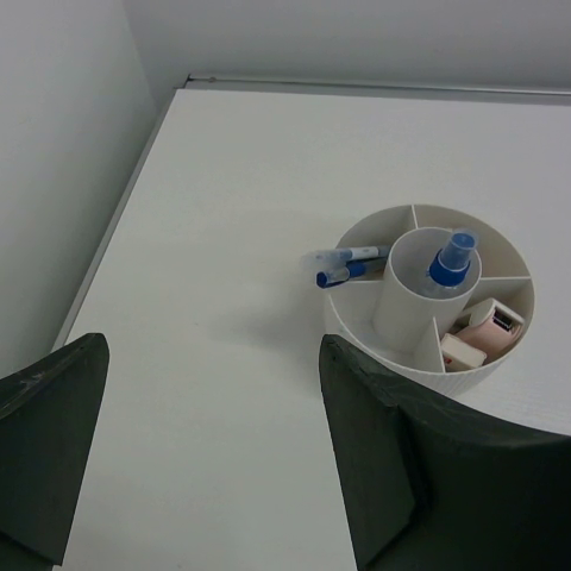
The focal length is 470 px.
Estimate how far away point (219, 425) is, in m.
0.40
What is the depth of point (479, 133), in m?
0.53
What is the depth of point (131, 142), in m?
0.72
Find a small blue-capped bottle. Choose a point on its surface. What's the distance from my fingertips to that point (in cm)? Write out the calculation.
Where the fingertips would meet: pixel (211, 343), depth: about 14.9 cm
Small blue-capped bottle: pixel (444, 278), depth: about 30.8 cm
Ahead = object depth - fingertip depth = 30.8 - 14.9 = 15.9 cm
Right of the fingertips: about 14.9 cm
Down from the fingertips: about -2.5 cm
Distance = sqrt(ahead^2 + right^2 + down^2) = sqrt(15.9^2 + 14.9^2 + (-2.5)^2) = 21.9 cm
